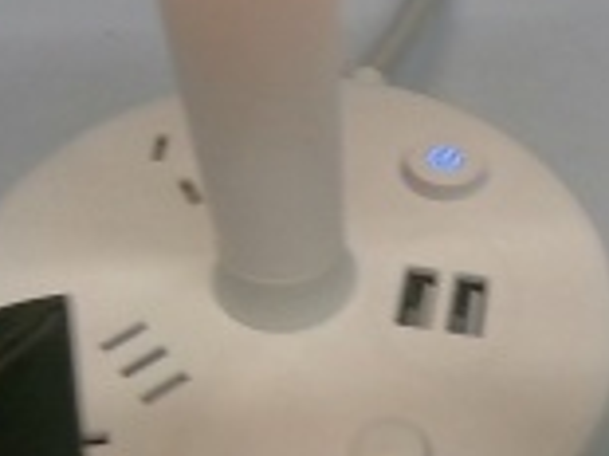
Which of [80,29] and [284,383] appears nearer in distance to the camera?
[284,383]

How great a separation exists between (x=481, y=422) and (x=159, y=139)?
0.086 m

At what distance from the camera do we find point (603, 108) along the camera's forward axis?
217 millimetres

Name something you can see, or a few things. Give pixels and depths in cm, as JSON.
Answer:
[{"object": "blue-lit power button", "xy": [442, 163], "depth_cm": 15.8}]

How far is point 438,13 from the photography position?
9.79 inches

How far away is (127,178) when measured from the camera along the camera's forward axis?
0.539ft

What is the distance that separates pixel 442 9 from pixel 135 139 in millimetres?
117

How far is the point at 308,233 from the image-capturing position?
0.416 ft

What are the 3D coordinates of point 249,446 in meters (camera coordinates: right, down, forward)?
(-0.008, 0.032, 0.123)

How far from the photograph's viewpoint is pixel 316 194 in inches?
4.82

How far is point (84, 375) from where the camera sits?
13.4cm

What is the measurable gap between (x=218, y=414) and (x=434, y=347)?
0.035 meters

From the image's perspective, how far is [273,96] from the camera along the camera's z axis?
0.108 m

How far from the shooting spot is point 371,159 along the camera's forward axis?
0.164 metres

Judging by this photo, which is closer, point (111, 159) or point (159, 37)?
point (111, 159)

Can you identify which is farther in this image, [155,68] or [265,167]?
[155,68]

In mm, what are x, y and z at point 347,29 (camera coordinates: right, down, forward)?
(13, -55, 243)

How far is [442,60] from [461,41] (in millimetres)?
11
